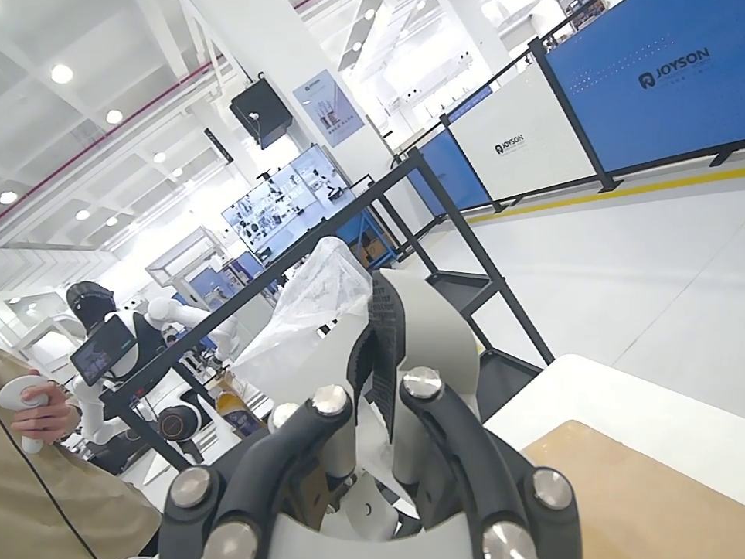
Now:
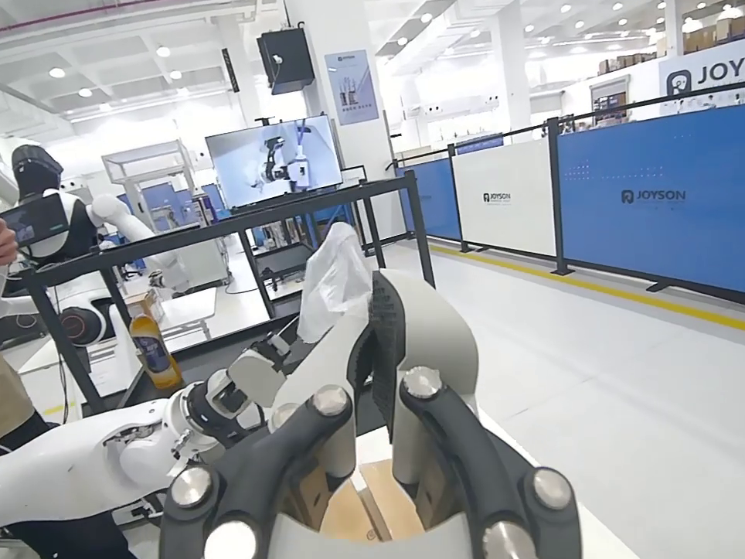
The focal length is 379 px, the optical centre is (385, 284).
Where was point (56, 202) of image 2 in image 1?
[117, 322]
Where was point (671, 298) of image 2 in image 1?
[741, 164]
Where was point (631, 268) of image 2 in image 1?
[683, 152]
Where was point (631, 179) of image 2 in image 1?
[643, 62]
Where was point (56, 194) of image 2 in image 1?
[114, 316]
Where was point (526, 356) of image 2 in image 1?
[610, 287]
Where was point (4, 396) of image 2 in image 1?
[129, 513]
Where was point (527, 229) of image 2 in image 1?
[555, 161]
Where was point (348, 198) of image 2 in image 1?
[360, 206]
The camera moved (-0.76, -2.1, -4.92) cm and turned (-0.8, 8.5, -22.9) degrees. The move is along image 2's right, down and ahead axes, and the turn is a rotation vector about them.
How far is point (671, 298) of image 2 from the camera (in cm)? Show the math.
Match in image 1: (741, 164)
Lens distortion: too large to triangulate
Estimated depth ≈ 219.9 cm
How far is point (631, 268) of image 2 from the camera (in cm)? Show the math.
Match in image 1: (683, 152)
Lens distortion: too large to triangulate
Estimated depth ≈ 242.0 cm
